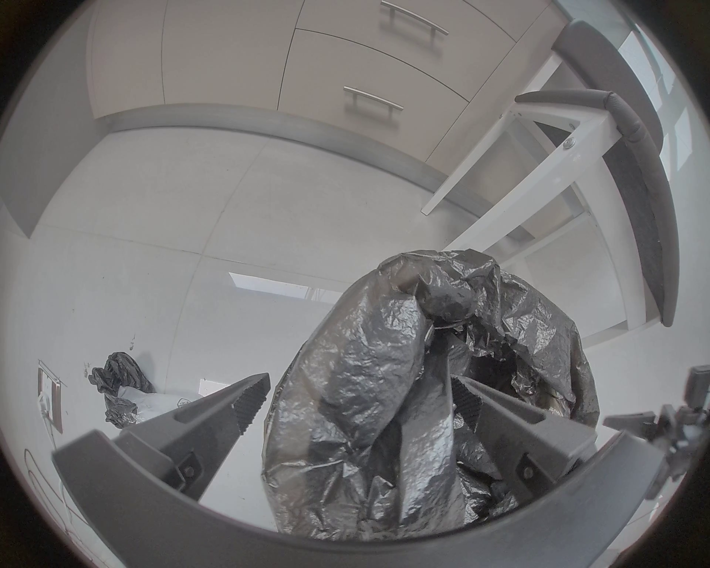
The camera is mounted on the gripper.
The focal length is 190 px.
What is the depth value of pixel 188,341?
approx. 23.1 centimeters

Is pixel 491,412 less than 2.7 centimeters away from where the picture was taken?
no

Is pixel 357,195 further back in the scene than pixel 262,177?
yes

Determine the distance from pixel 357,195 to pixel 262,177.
approx. 25.2 centimeters

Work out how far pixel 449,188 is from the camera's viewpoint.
approx. 47.2 centimeters

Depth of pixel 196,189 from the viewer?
approx. 33.0 centimeters

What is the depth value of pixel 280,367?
approx. 27.1 centimeters

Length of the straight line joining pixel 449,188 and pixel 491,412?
approx. 56.8 centimeters

